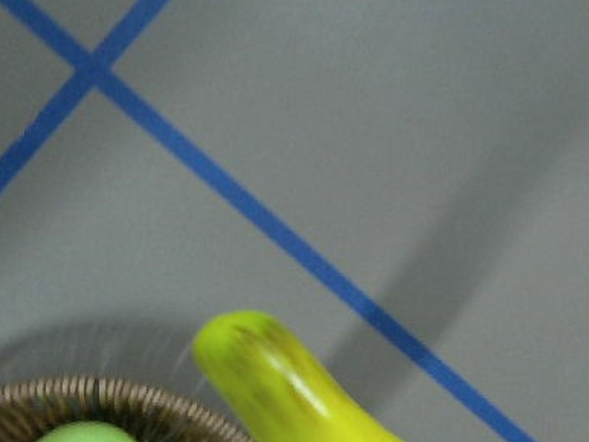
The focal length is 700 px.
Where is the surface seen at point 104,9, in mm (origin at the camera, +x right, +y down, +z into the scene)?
(-81, -91, 307)

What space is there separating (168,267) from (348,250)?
84mm

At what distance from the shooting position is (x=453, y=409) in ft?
1.151

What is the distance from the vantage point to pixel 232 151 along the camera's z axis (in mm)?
321

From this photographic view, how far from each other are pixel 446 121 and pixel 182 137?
0.124 metres

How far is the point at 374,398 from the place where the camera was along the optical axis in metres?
0.344

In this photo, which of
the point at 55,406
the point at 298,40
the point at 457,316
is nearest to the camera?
the point at 55,406

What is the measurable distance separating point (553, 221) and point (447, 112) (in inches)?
3.08

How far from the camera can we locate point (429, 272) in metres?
0.340

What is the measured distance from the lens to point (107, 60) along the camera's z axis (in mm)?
310

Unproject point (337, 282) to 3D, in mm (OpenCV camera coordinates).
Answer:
(21, 29, 335)

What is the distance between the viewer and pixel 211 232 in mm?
325

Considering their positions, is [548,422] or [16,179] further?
[548,422]

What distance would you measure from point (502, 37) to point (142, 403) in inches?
9.24

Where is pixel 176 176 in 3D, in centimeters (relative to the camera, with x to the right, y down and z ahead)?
(-5.3, -2.0, 31.9)

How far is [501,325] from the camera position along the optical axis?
34.9 centimetres

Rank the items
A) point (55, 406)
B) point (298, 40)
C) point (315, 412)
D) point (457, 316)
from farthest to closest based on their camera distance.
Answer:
point (457, 316)
point (298, 40)
point (55, 406)
point (315, 412)

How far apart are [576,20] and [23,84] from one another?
256mm

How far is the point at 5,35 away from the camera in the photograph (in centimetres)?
30.4

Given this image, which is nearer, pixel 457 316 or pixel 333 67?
pixel 333 67

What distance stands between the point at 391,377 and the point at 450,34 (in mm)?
168

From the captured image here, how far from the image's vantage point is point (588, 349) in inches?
14.05

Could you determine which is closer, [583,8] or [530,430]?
[583,8]
